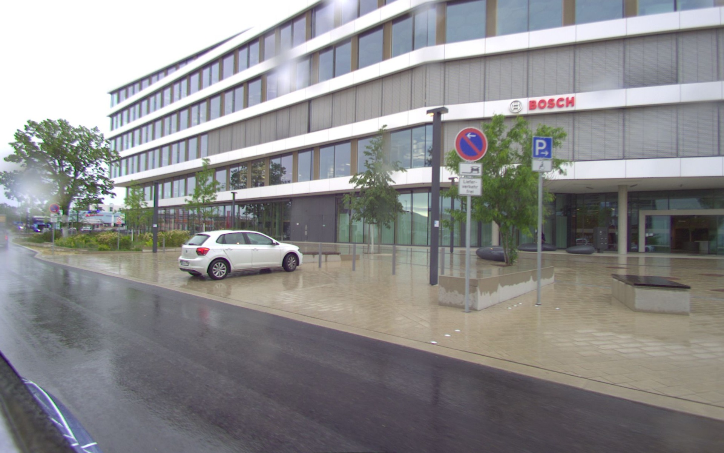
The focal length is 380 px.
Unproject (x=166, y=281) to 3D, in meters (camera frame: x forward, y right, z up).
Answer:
(11.27, -5.70, -1.63)

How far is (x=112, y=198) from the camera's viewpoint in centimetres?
4700

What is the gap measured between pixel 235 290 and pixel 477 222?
376 inches

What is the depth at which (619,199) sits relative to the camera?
25.4 m

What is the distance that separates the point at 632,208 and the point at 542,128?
2741cm

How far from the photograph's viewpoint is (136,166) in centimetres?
6093

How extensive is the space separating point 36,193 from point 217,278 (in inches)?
1705

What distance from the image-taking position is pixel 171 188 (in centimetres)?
5594

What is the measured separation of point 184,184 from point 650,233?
5264 centimetres

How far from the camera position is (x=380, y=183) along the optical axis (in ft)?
69.7

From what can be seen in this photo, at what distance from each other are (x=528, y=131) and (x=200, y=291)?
914 centimetres

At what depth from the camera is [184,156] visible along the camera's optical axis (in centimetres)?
5065

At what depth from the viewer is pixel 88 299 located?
330 inches

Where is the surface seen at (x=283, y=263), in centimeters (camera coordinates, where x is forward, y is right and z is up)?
(1268, -246, -126)

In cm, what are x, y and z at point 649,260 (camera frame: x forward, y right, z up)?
(2642, 2062, -239)

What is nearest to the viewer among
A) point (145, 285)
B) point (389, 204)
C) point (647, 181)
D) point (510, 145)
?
point (510, 145)

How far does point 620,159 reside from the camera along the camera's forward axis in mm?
22887

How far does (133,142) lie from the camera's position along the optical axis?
62.6 m

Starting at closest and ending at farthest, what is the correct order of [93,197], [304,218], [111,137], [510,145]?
[510,145] → [304,218] → [93,197] → [111,137]

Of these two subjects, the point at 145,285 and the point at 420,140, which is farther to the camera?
the point at 145,285

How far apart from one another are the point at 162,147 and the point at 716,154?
193 feet

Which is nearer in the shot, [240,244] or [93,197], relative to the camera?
[240,244]
